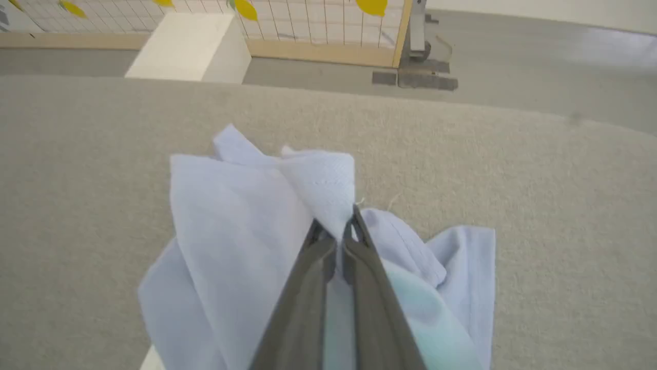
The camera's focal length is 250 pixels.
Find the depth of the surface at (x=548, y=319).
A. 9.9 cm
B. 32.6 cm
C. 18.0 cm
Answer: C. 18.0 cm
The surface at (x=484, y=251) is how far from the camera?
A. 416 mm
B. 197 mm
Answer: B. 197 mm
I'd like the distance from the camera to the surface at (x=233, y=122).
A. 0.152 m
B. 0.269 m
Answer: B. 0.269 m
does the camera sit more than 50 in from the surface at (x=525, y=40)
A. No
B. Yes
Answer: A. No
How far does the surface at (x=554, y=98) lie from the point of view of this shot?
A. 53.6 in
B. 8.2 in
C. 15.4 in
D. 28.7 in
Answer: D. 28.7 in
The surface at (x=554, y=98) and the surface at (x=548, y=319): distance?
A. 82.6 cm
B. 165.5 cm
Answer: A. 82.6 cm
